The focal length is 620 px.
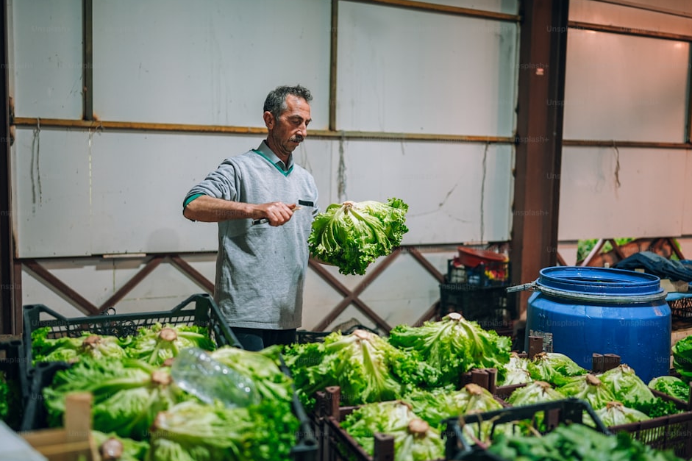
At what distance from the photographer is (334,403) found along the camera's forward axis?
7.10 feet

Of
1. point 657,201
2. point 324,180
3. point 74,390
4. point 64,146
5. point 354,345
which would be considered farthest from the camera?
point 657,201

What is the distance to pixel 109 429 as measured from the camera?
174 cm

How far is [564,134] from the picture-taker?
24.2ft

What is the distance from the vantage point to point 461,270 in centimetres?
666

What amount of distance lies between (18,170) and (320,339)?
2854mm

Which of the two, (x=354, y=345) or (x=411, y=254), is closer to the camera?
(x=354, y=345)

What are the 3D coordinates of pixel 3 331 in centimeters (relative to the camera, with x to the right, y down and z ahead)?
(-286, 85, 517)

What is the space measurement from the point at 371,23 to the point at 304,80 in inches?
36.9

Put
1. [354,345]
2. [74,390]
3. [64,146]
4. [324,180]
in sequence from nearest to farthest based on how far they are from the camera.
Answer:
[74,390] → [354,345] → [64,146] → [324,180]

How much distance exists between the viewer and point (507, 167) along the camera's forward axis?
7.15 metres

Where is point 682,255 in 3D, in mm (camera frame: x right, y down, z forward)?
(4653, 345, 8561)

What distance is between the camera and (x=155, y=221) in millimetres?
5596

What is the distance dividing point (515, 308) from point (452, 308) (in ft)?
2.81

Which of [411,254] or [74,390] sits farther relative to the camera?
[411,254]

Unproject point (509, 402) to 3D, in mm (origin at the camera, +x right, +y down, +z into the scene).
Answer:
(684, 721, 2602)

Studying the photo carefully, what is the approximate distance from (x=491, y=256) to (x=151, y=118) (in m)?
3.78

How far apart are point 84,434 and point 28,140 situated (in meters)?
4.25

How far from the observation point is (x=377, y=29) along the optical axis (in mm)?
6292

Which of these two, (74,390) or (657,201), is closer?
(74,390)

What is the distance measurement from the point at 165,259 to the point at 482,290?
3221 mm

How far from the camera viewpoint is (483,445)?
1.84 meters

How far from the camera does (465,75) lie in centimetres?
680
